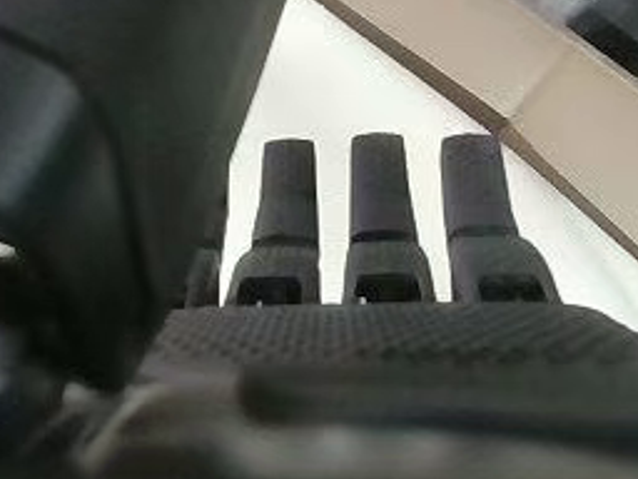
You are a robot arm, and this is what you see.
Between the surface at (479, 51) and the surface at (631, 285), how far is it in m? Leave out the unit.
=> 0.145
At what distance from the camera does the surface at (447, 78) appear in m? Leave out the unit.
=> 0.418
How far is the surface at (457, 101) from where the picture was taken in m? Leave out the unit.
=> 0.413
